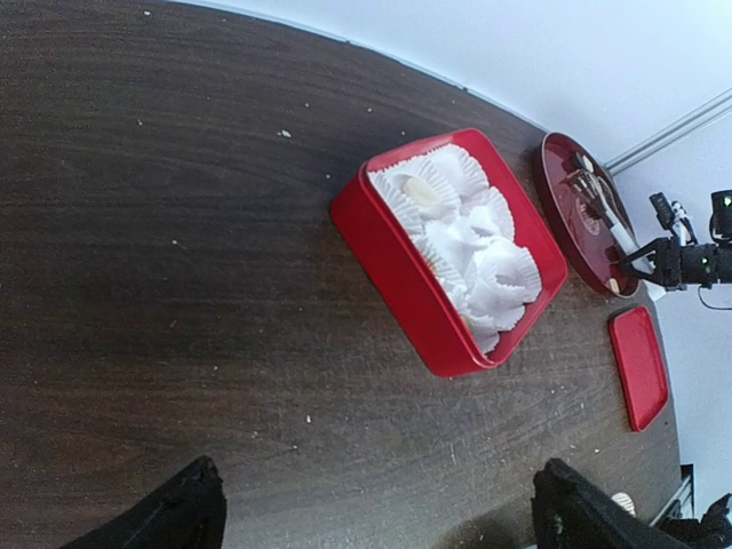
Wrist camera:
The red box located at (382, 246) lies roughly 20.7 cm from the fingertips.
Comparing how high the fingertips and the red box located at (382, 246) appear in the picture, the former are lower.
